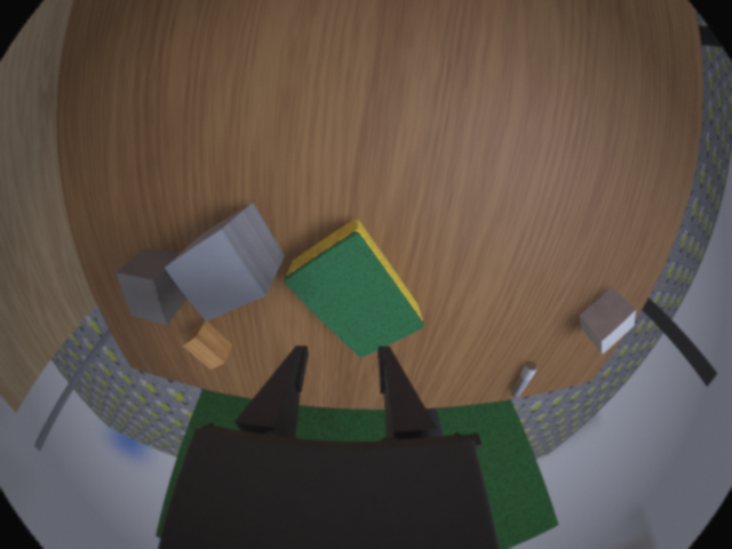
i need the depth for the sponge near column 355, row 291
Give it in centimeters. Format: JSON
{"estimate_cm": 19}
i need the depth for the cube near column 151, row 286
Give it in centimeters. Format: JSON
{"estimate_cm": 16}
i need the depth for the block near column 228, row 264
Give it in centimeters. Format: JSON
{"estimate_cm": 15}
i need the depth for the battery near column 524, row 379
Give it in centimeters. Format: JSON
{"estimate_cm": 30}
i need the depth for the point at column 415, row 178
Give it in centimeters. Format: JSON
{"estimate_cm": 18}
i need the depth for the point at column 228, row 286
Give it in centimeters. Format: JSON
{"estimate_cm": 15}
